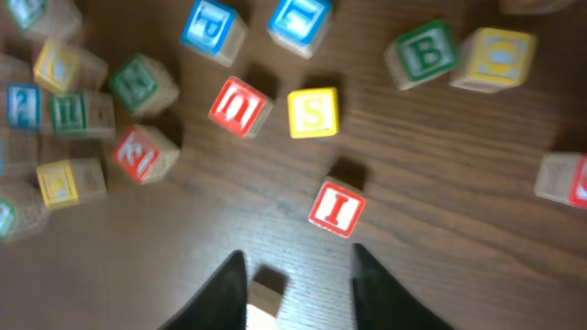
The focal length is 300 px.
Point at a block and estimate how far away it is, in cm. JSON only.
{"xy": [420, 56], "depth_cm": 18.0}
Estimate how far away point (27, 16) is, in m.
0.216
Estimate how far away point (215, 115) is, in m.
0.203
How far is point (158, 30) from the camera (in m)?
0.235
